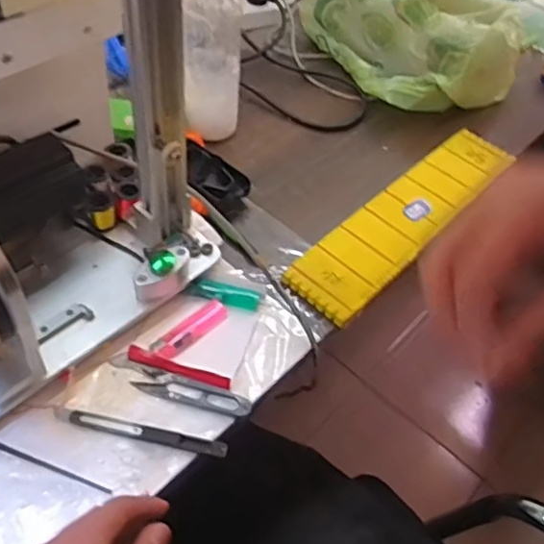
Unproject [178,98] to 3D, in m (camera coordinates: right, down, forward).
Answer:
(-0.076, -0.141, 0.485)

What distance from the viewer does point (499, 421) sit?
1300 mm

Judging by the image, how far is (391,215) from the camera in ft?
2.137

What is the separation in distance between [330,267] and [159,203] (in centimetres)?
18.0

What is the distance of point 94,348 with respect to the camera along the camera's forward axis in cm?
52.4

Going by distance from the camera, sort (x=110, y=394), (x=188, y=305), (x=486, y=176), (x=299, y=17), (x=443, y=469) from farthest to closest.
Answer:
(x=443, y=469), (x=299, y=17), (x=486, y=176), (x=188, y=305), (x=110, y=394)

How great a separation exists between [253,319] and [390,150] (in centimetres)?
31.1

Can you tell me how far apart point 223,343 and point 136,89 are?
0.758 feet

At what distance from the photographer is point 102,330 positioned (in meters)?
0.533

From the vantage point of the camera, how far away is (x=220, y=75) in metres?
0.681

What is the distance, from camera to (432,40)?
72.9cm

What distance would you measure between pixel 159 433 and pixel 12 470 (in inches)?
4.43

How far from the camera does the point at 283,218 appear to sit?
655 mm

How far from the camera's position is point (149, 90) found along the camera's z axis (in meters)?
0.463

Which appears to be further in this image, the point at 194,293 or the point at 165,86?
the point at 194,293

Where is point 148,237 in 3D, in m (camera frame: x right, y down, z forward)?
(-0.121, -0.034, 0.593)

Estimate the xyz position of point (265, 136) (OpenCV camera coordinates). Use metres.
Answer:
(-0.008, -0.166, 0.732)

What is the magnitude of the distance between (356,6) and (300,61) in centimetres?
10.6

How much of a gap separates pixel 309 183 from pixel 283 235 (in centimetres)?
8.5

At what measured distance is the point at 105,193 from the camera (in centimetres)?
59.1

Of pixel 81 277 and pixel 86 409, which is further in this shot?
pixel 81 277

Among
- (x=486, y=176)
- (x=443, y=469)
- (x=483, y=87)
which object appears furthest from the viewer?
(x=443, y=469)

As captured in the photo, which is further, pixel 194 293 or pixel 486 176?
pixel 486 176
